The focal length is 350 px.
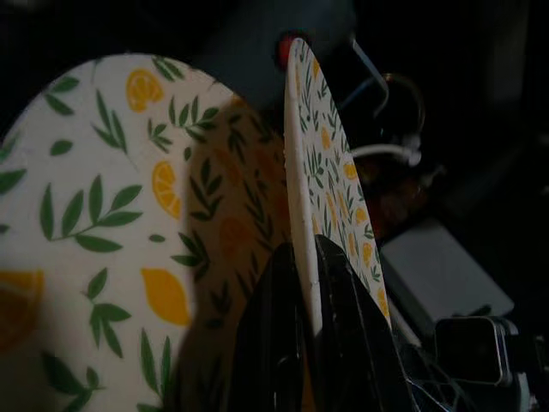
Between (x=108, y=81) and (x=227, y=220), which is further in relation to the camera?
(x=227, y=220)

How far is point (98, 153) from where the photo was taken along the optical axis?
10.2 centimetres

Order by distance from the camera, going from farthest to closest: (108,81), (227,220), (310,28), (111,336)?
(310,28), (227,220), (108,81), (111,336)

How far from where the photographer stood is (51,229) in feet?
0.269

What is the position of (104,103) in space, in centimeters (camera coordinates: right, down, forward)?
(-5.7, -3.2, 11.2)

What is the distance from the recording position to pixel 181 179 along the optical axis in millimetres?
136

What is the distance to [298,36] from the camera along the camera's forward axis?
1.308ft

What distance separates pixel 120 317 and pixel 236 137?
0.110 meters

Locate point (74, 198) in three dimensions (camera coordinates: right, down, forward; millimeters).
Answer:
(-54, -1, 89)

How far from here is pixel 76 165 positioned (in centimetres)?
9.3

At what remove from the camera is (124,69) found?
12.5 centimetres

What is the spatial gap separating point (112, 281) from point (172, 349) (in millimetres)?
27

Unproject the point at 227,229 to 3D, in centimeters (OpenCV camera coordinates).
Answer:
(-2.2, 1.1, 14.5)

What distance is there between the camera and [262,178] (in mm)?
179

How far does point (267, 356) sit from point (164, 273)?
0.055 metres

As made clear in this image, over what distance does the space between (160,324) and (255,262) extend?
57 millimetres

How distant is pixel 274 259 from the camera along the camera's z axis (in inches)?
3.46

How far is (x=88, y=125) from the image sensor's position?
0.102 meters

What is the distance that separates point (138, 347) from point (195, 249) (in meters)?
0.041

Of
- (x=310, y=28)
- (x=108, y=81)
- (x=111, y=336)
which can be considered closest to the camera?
(x=111, y=336)

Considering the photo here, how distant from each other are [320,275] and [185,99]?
0.370 feet

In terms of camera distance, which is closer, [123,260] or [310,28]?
[123,260]
